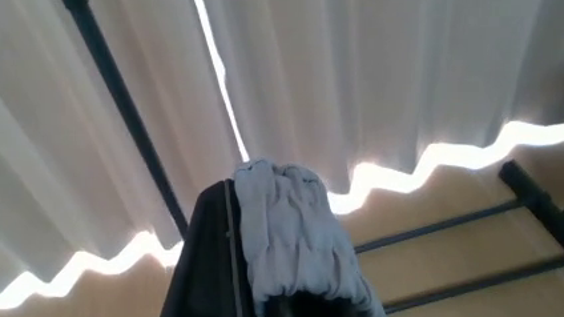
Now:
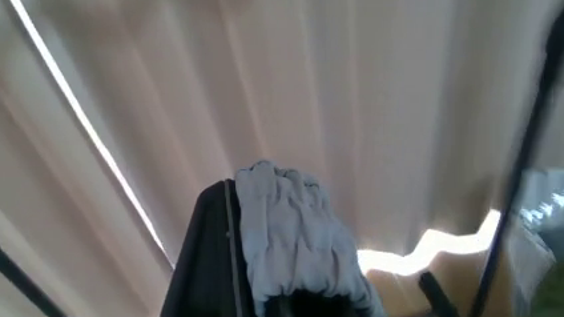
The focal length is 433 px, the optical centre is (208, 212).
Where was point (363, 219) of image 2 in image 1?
[449, 93]
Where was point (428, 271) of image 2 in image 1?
[512, 160]
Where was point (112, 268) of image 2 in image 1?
[171, 142]
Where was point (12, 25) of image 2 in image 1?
out of view
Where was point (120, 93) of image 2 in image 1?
out of view
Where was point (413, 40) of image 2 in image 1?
out of view
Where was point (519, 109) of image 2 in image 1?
out of view
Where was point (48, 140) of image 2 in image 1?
out of view
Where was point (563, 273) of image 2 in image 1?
out of view
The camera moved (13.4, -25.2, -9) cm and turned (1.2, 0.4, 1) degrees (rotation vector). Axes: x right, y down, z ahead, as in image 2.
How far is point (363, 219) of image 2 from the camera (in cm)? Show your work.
In image 1: (449, 93)
Lens distortion: small
With the camera's turn undone = (449, 93) rotated by (-1.2, -0.4, -1) degrees = (442, 99)
Parallax in y = 99 - 219 = -120 px
Pixels from centre = 99 - 212 = -113 px
Depth = (focal length * move down - pixels from centre * move ahead) / parallax = (433 * (-25.2) - (-113) * (-9)) / (-120) = (-10911.6 - 1017) / (-120) = -11928.6 / (-120) = 99.4 cm
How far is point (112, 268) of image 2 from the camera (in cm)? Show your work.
In image 1: (171, 142)
Lens distortion: small
With the camera's turn undone = (171, 142) rotated by (-1.2, -0.4, -1) degrees = (167, 152)
Parallax in y = 152 - 268 = -116 px
Pixels from centre = 152 - 212 = -60 px
Depth = (focal length * move down - pixels from centre * move ahead) / parallax = (433 * (-25.2) - (-60) * (-9)) / (-116) = (-10911.6 - 540) / (-116) = -11451.6 / (-116) = 98.7 cm
